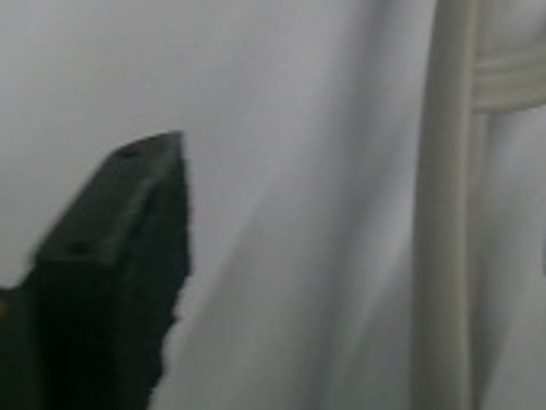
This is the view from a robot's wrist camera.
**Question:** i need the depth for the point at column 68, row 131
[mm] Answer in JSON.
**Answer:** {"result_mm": 140}

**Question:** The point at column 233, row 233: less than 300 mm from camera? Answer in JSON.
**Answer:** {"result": true}

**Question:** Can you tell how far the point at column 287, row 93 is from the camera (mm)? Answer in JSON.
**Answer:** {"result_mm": 141}

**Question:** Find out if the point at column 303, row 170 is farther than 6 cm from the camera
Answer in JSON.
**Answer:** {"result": true}

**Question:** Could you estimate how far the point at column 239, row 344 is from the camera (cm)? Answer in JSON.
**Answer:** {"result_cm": 12.3}

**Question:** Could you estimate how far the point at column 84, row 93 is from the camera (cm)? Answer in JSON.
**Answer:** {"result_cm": 14.3}

